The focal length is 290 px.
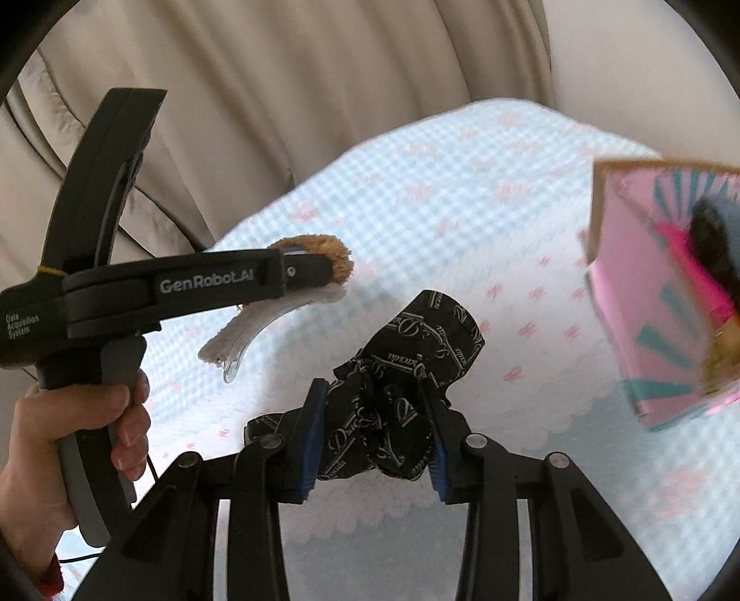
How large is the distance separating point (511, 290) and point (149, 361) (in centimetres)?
55.1

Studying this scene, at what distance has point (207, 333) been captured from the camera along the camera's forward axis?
0.351 m

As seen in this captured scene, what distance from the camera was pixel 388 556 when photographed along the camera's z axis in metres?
0.140

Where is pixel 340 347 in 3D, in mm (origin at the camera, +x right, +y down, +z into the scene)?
(-28, 32, 257)

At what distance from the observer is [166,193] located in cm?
46.2

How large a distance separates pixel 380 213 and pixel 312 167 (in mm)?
323

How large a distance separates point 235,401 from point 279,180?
0.499 m

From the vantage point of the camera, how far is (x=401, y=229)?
12.50 inches

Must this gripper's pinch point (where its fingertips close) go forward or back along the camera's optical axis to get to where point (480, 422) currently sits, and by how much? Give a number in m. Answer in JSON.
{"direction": "forward", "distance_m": 0.048}

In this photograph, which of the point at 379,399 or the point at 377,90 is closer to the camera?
the point at 379,399

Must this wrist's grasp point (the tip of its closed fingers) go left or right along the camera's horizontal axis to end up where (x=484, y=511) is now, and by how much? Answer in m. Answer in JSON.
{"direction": "right", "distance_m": 0.025}

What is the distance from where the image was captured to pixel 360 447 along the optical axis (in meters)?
0.100

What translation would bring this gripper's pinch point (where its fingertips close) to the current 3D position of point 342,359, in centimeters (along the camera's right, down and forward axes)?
(-2.6, 0.5, 11.8)

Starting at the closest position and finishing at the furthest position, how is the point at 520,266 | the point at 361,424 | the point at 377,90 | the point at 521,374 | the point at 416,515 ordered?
the point at 361,424
the point at 416,515
the point at 521,374
the point at 520,266
the point at 377,90

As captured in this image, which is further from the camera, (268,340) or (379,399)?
(268,340)

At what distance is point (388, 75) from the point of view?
438 mm

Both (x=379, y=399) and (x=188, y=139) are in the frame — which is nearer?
(x=379, y=399)

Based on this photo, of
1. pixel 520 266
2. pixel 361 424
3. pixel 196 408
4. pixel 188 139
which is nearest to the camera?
pixel 361 424

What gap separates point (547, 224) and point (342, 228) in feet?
0.815

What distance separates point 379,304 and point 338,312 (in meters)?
0.043

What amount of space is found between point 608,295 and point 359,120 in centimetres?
57.2

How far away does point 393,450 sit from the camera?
0.314 ft

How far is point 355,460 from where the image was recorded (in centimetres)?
10.0

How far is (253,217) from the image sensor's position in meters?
0.434

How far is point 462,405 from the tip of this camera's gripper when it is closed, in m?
0.092

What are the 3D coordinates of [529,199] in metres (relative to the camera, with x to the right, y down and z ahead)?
(0.184, -0.132, 0.275)

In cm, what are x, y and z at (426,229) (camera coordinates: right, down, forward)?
(6.1, -9.3, 30.4)
